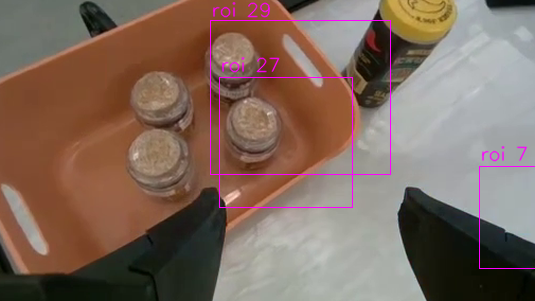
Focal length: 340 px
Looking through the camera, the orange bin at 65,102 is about nine inches away.
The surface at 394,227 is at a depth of eleven inches.
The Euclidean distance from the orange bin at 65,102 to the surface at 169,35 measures three inches.
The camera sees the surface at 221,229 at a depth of four inches.
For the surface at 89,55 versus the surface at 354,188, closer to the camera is the surface at 89,55.
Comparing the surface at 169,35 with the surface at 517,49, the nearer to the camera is the surface at 169,35.
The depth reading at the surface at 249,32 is eleven inches.
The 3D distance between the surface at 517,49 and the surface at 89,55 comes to sixteen inches.
